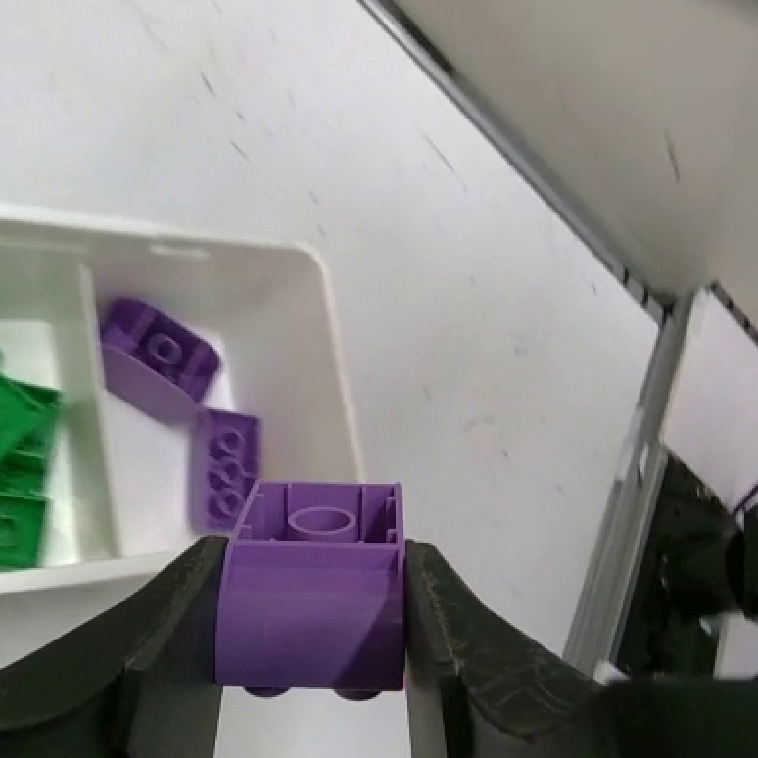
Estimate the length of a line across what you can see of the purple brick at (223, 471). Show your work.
True size ≈ 3.6 cm
Edges: (190, 471), (259, 471)
Size in the image = 259 − 190 = 69 px
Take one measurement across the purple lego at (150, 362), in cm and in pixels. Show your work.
True size ≈ 4.7 cm
Edges: (126, 401), (177, 321)
Size in the image = √((177 − 126)² + (401 − 321)²) = 95 px
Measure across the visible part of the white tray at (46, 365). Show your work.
True size ≈ 14.3 cm
Edges: (46, 212), (46, 588)
Size in the image = 588 − 212 = 376 px
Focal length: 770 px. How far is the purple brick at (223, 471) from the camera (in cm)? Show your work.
Distance from the camera = focal length × true size ÷ size in the image = 770 × 3.6 ÷ 69 = 40.2 cm
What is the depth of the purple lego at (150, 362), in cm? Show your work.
Distance from the camera = focal length × true size ÷ size in the image = 770 × 4.7 ÷ 95 = 38.1 cm
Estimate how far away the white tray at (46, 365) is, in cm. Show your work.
Distance from the camera = focal length × true size ÷ size in the image = 770 × 14.3 ÷ 376 = 29.3 cm
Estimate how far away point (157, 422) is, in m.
0.399
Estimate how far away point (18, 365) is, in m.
0.364
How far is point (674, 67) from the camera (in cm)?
59.7
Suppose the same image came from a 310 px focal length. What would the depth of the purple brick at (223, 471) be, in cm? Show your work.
Distance from the camera = focal length × true size ÷ size in the image = 310 × 3.6 ÷ 69 = 16.2 cm
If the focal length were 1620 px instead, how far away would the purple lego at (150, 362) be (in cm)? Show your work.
Distance from the camera = focal length × true size ÷ size in the image = 1620 × 4.7 ÷ 95 = 80.1 cm
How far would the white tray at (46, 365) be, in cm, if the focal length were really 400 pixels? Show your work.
Distance from the camera = focal length × true size ÷ size in the image = 400 × 14.3 ÷ 376 = 15.2 cm
